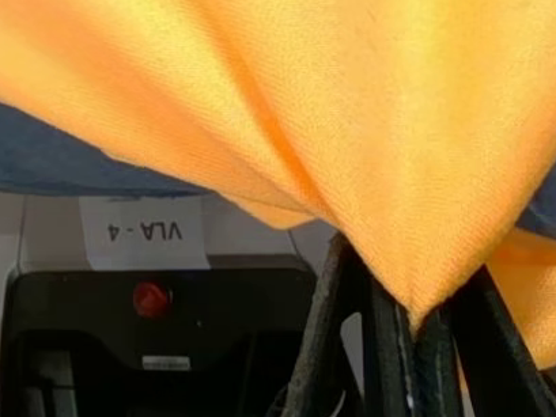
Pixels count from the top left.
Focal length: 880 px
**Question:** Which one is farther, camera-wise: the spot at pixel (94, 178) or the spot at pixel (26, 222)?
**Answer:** spot at pixel (26, 222)

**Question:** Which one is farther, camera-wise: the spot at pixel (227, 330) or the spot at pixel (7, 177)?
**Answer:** spot at pixel (227, 330)

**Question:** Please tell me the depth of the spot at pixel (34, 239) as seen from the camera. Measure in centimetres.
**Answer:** 70.7

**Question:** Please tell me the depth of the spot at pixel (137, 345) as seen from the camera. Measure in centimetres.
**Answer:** 69.0

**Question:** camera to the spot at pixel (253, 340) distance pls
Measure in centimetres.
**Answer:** 65.0

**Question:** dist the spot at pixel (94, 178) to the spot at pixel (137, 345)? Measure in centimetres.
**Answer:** 36.3

